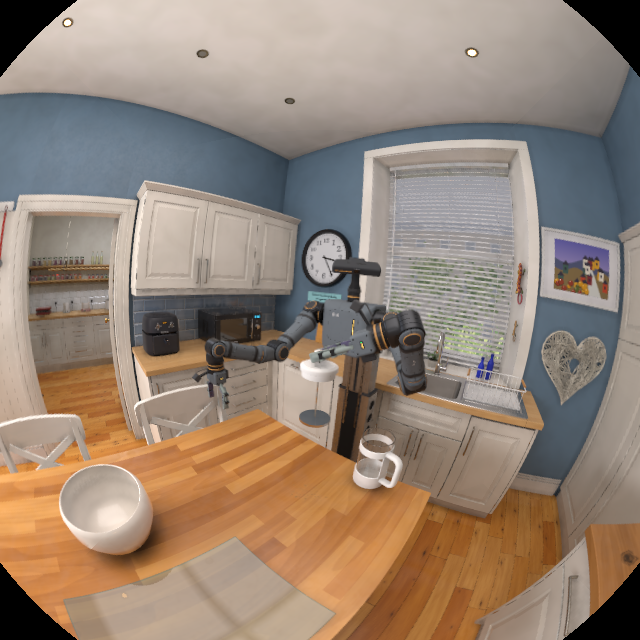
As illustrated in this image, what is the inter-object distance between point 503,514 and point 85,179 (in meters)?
4.103

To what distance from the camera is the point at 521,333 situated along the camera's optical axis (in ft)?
4.308

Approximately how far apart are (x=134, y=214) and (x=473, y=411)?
108.22 inches

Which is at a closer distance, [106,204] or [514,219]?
[106,204]

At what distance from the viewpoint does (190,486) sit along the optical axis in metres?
0.504

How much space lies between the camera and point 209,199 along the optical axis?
166.1cm

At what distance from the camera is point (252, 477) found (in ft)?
1.970

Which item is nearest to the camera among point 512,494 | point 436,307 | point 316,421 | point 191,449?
point 316,421

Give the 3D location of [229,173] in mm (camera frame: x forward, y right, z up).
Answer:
(2037, -923, 1495)

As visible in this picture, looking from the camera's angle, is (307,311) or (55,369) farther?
(55,369)

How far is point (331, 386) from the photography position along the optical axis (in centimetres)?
176.2

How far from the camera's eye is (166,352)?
1556 millimetres

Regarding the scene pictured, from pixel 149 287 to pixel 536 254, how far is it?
279.2cm

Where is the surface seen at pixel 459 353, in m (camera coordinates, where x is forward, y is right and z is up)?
(1.841, 1.206, -0.290)

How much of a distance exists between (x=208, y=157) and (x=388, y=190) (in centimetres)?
182.6

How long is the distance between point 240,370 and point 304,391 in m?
0.555

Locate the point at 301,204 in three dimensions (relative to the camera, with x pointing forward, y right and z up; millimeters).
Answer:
(2515, -209, 1304)

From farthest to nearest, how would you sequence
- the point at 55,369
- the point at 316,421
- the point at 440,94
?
the point at 55,369, the point at 440,94, the point at 316,421

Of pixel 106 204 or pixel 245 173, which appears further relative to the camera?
pixel 245 173

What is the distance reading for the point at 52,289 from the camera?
2.311m

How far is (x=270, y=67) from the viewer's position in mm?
1014

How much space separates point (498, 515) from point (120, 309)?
132.78 inches

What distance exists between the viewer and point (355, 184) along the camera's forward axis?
208.0 cm
